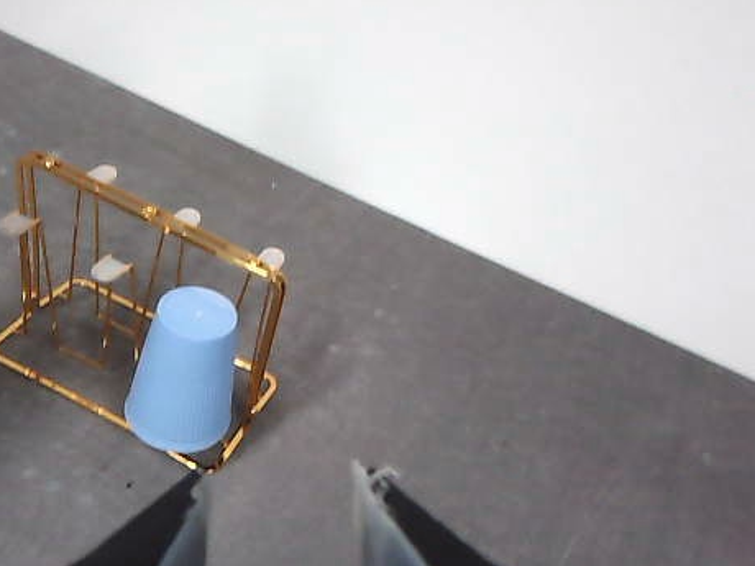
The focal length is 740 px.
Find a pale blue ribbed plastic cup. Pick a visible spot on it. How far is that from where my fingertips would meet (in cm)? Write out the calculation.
Where the fingertips would meet: pixel (301, 522), depth ~ 12.3 cm
Pale blue ribbed plastic cup: pixel (178, 404), depth ~ 52.1 cm
Ahead = object depth - fingertip depth = 52.1 - 12.3 = 39.8 cm
Right of the fingertips ~ -8.4 cm
Down from the fingertips ~ 1.2 cm
Total distance = sqrt(ahead**2 + right**2 + down**2) = sqrt(39.8**2 + (-8.4)**2 + 1.2**2) = 40.7 cm
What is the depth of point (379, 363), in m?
0.73
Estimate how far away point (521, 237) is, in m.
0.88
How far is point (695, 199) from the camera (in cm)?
77.6
